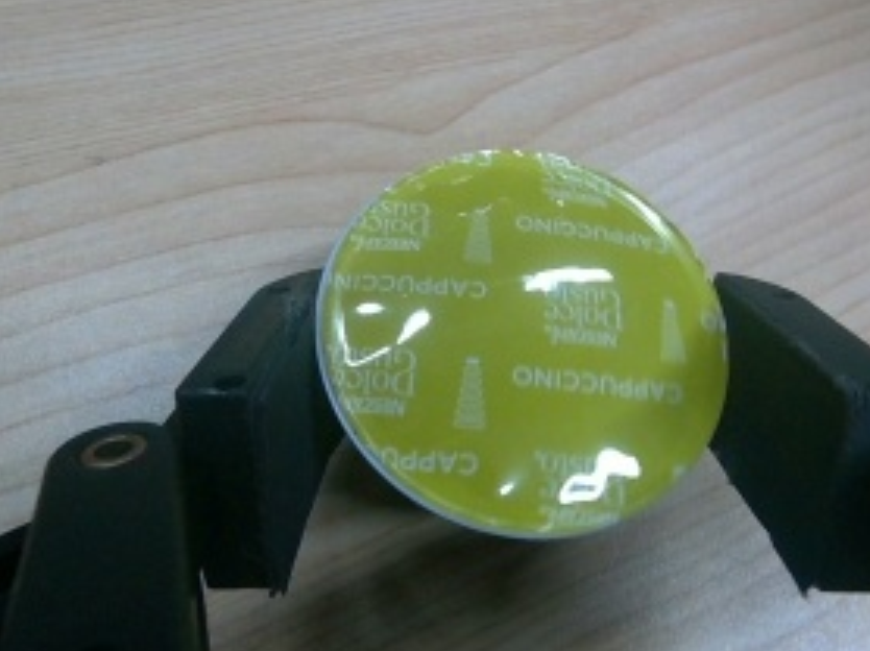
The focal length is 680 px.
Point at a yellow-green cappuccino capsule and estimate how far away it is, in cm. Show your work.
Position in the image: (521, 339)
Edge pixels: (378, 201), (666, 489)
Size in the image = √((666 − 378)² + (489 − 201)²) = 407 px
Physical size ≈ 4.7 cm
Depth = focal length × physical size ÷ size in the image = 680 × 4.7 ÷ 407 = 7.9 cm
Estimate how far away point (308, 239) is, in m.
0.130
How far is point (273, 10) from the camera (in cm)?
15.5
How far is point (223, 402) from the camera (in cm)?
6.7
